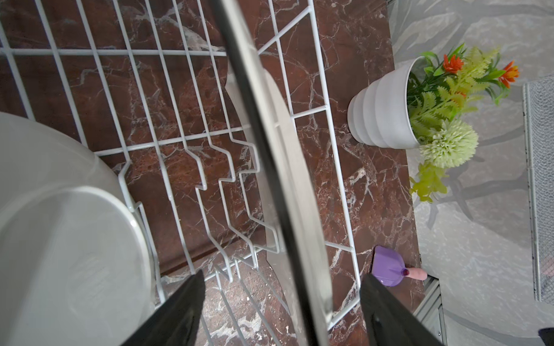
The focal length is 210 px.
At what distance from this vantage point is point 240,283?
0.279 m

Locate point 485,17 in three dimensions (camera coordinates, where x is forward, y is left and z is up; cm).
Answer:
(37.8, -40.1, 27.9)

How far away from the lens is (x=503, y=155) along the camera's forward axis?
0.410m

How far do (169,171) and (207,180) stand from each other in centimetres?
4.2

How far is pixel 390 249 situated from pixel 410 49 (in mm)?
451

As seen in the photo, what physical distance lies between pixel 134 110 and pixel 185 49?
0.086 metres

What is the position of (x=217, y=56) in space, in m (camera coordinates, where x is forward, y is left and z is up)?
(0.255, 0.074, 0.136)

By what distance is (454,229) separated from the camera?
0.520 metres

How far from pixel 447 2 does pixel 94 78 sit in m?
0.627

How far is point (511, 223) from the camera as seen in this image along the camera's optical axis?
427 mm

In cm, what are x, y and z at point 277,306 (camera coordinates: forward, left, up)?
(31.0, -0.1, -18.6)

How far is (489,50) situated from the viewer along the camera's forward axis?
1.263 feet

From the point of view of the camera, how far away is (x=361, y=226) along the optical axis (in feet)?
1.339

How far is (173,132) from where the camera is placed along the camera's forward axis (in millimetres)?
233

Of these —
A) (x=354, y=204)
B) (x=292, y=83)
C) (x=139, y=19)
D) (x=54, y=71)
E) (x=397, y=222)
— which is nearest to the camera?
(x=54, y=71)

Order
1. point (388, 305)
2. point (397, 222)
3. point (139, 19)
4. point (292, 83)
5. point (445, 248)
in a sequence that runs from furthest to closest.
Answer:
1. point (445, 248)
2. point (397, 222)
3. point (292, 83)
4. point (139, 19)
5. point (388, 305)

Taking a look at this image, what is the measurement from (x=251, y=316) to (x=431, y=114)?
1.172 feet

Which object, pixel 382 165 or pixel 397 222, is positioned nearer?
pixel 382 165

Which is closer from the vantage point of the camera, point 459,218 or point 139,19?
point 139,19

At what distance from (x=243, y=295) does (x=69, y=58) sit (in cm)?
30.5

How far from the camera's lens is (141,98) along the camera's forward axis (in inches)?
8.56

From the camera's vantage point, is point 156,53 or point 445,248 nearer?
point 156,53

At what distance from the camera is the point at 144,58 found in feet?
0.714
